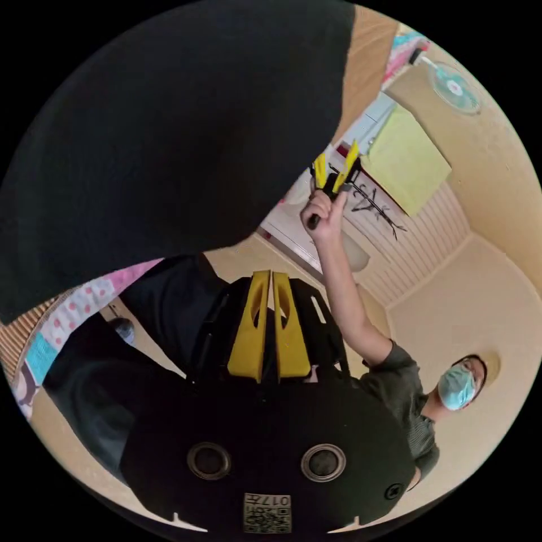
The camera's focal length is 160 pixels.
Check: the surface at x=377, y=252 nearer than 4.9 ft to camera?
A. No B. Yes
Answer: A.
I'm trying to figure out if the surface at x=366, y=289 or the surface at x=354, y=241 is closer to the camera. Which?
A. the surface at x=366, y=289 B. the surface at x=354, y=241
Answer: B.
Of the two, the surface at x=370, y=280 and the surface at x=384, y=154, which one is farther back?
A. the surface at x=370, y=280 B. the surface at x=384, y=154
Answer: A.
